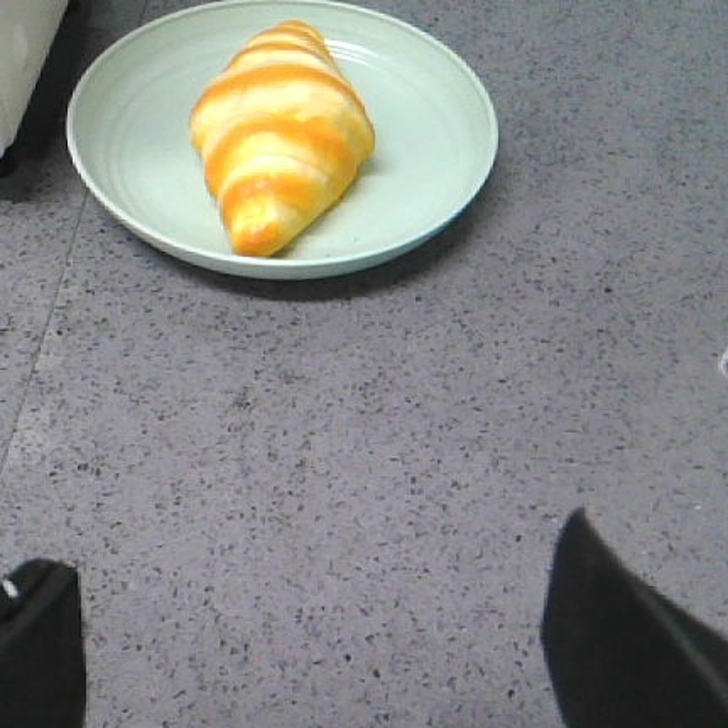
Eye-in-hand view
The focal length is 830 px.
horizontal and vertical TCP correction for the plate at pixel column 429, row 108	Right: 6.3 centimeters, up: 5.4 centimeters
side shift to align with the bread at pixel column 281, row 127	Left: 1.0 centimeters
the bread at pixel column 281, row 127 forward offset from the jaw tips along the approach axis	27.2 centimeters
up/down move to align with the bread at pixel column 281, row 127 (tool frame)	Up: 4.9 centimeters
